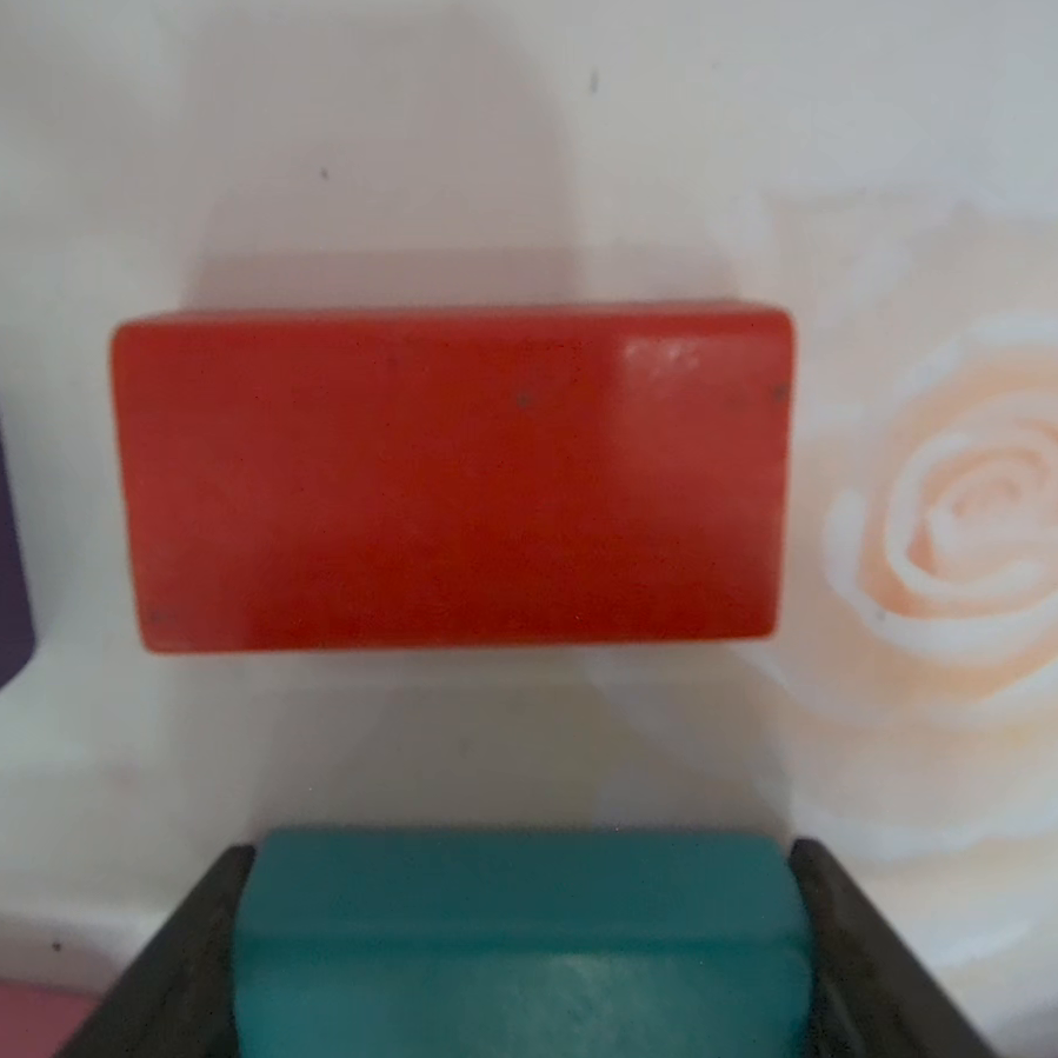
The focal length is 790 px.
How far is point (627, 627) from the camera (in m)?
0.078
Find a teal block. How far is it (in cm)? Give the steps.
Position in the image: (487, 990)
Endpoints: (235, 991), (810, 994)
Apparent span = sqrt((810 - 235)**2 + (994 - 991)**2) = 575 px
True span ~ 5.8 cm
Distance = focal length * true span / apparent span = 790 * 5.8 / 575 = 8.0 cm
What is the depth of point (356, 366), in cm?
7.3
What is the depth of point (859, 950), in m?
0.076
